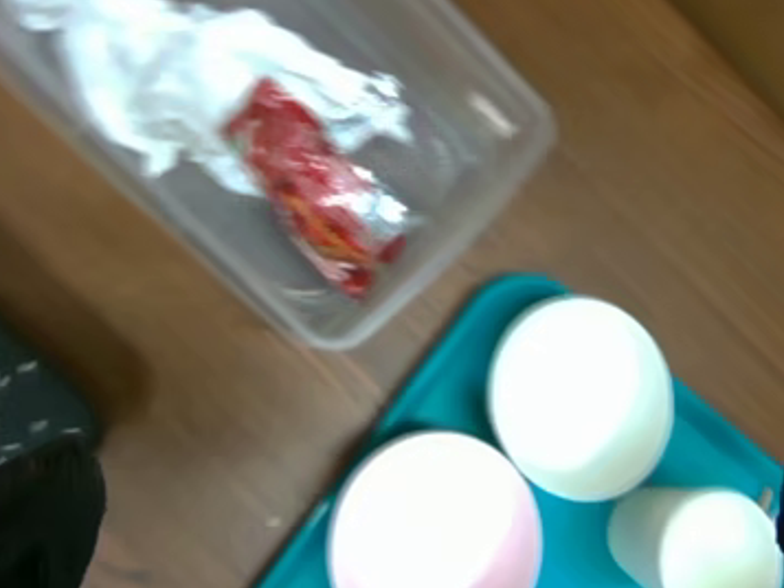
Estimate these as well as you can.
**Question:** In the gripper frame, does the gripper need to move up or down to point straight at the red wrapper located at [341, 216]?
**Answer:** down

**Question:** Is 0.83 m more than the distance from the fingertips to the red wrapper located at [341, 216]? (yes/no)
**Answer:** yes

